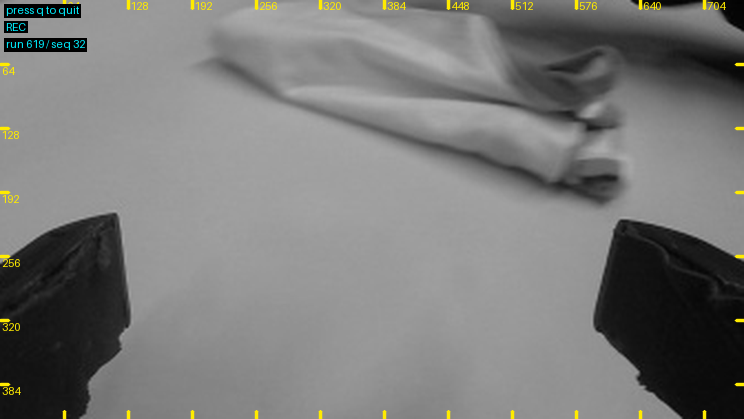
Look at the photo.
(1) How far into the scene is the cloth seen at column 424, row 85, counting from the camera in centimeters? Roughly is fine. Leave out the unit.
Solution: 27
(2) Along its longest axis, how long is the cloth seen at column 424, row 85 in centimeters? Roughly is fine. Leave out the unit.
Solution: 23
